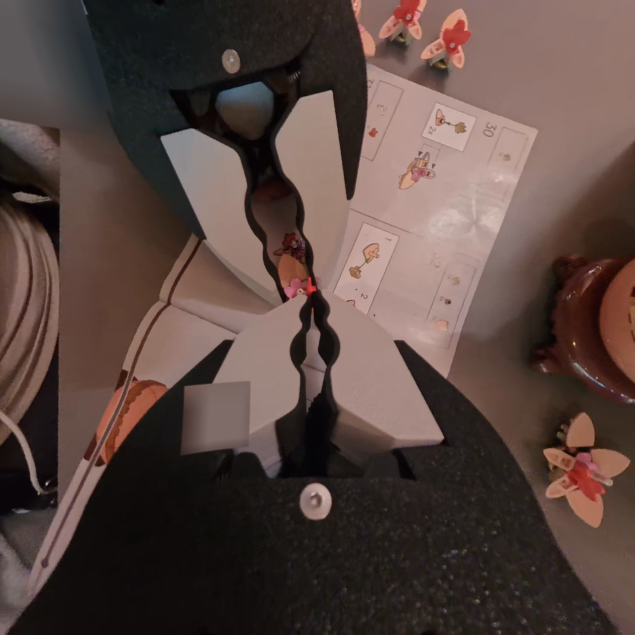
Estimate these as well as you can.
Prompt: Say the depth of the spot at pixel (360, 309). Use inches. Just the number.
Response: 6.4

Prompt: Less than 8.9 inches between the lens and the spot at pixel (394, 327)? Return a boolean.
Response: True

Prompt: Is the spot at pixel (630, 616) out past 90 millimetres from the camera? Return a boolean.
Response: True

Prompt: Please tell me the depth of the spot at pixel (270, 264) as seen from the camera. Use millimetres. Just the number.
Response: 141

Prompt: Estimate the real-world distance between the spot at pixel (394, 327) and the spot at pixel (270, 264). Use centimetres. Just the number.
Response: 8.2

